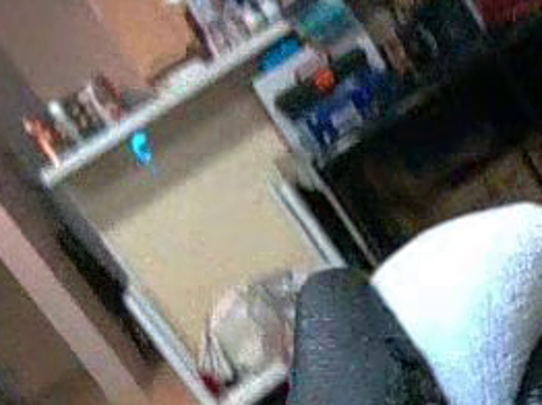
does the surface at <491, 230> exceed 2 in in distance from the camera yep
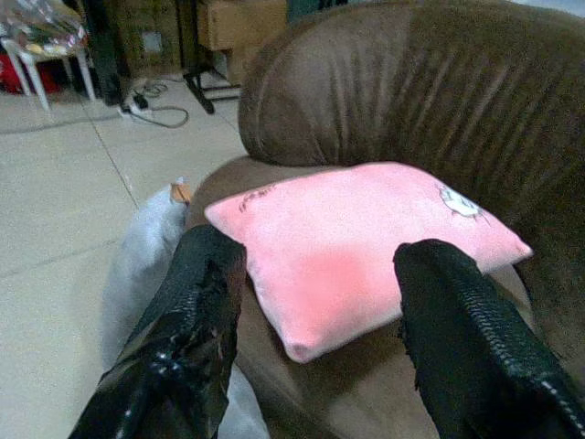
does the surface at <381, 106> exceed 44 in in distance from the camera nope
